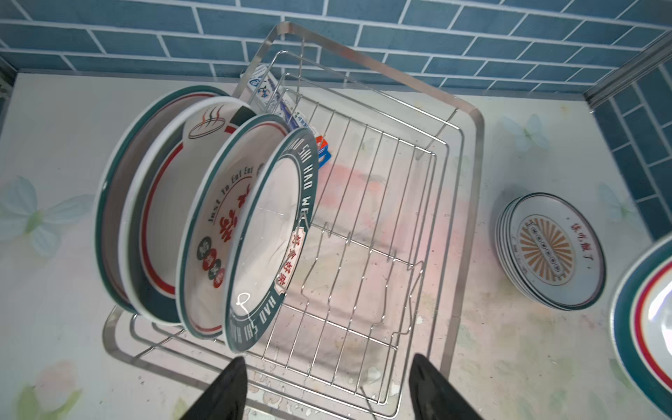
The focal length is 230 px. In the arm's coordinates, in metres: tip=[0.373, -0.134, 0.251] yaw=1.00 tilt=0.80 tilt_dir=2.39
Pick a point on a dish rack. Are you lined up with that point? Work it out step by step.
Dish rack: at (327, 363)
Spot straight below the gripper: (291, 329)
Offset right in the image ≈ 0.049 m
Offset up in the image ≈ -0.042 m
Image right, in the arm's axes = (cos(yaw), sin(yaw)) = (cos(1.00), sin(1.00)) = (0.540, 0.841)
Image up, in the arm's axes = (-sin(yaw), cos(yaw)) = (-0.841, 0.540)
Move = offset right × image right + offset up × image up = 0.049 × (0.540, 0.841) + (-0.042) × (-0.841, 0.540) = (0.062, 0.019) m
Target = tip + move = (0.373, -0.134) + (0.062, 0.019) = (0.435, -0.115) m
Length of the move = √(0.062² + 0.019²) = 0.065 m
Lined up (within 0.02 m)? 0.065 ≥ 0.02, so no
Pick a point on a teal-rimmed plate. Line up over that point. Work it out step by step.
Teal-rimmed plate: at (236, 167)
Spot straight below the gripper: (291, 329)
Offset right in the image ≈ -0.054 m
Offset up in the image ≈ 0.114 m
Image right, in the arm's axes = (cos(yaw), sin(yaw)) = (cos(1.00), sin(1.00)) = (0.540, 0.841)
Image up, in the arm's axes = (-sin(yaw), cos(yaw)) = (-0.841, 0.540)
Move = offset right × image right + offset up × image up = -0.054 × (0.540, 0.841) + 0.114 × (-0.841, 0.540) = (-0.125, 0.016) m
Target = tip + move = (0.373, -0.134) + (-0.125, 0.016) = (0.248, -0.118) m
Length of the move = √((-0.125)² + 0.016²) = 0.126 m
Lined up already (within 0.02 m)? 0.126 ≥ 0.02, so no
